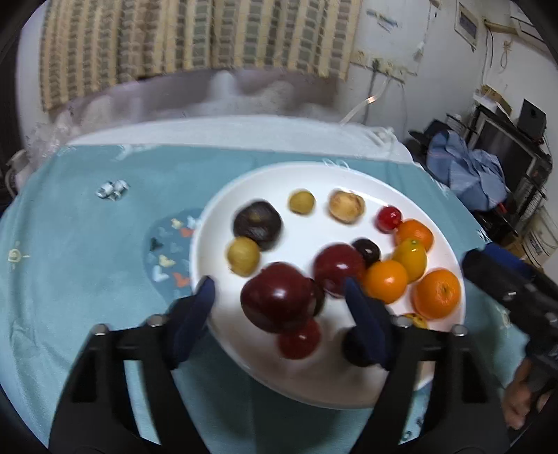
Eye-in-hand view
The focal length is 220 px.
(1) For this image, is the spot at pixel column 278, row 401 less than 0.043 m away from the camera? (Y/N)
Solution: N
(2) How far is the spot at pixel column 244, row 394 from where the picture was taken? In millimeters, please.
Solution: 102
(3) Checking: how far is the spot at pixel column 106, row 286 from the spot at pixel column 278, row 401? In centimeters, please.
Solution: 16.5
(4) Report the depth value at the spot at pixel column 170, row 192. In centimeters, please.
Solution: 23.1
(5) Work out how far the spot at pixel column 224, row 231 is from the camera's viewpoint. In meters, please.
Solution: 0.183
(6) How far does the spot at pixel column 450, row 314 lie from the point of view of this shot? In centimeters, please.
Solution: 12.4
